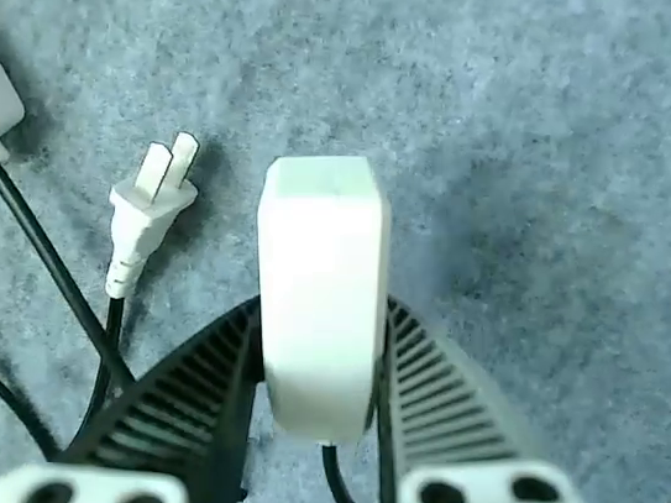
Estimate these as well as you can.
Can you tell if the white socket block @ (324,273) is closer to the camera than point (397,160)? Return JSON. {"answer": true}
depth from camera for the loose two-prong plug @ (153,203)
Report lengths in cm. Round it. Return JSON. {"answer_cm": 14}
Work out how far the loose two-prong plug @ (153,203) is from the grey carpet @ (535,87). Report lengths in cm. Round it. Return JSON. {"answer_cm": 10}
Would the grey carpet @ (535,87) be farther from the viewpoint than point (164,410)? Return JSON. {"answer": true}
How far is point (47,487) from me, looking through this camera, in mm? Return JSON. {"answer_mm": 75}
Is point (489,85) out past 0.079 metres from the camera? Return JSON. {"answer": true}
